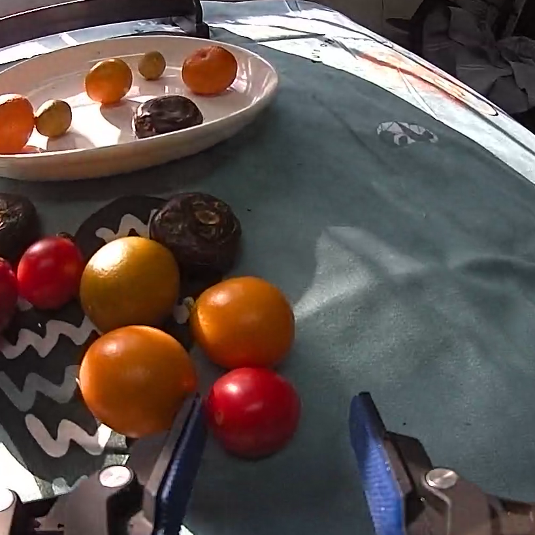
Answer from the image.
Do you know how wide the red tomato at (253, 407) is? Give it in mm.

about 29 mm

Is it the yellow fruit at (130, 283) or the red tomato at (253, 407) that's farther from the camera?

the yellow fruit

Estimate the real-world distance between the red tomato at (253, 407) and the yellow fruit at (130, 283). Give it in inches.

about 2.5 in

